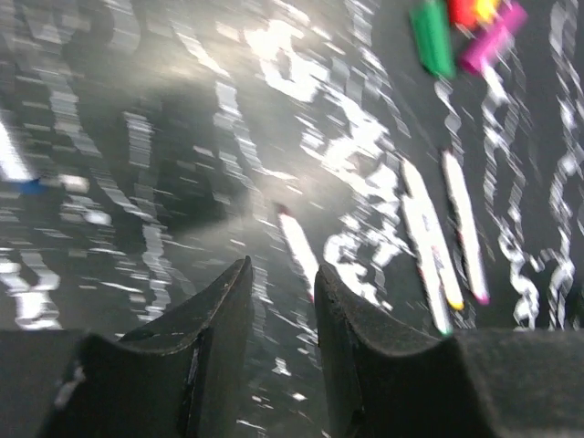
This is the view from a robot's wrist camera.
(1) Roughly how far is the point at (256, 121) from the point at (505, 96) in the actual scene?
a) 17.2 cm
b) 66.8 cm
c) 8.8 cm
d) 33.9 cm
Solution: a
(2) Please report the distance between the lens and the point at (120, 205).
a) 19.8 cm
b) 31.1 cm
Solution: a
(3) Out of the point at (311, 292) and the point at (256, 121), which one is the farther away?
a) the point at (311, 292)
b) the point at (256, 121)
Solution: a
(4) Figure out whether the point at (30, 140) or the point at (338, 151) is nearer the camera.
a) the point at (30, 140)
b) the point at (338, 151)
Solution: a
